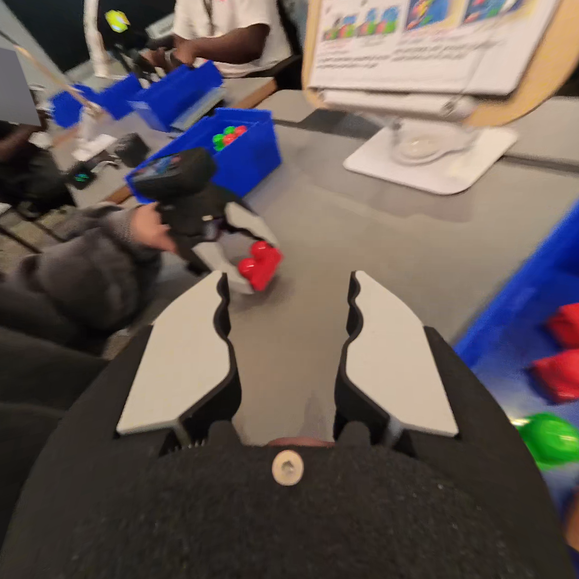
What is the depth value of point (519, 267)?
280 millimeters.
Which sits in front relative to the camera, point (283, 19) or point (502, 451)?
Point (502, 451).
Estimate depth: point (253, 409).
286 millimeters.
Work out how far point (57, 246) is from the camera's viewpoint.
354 millimeters.
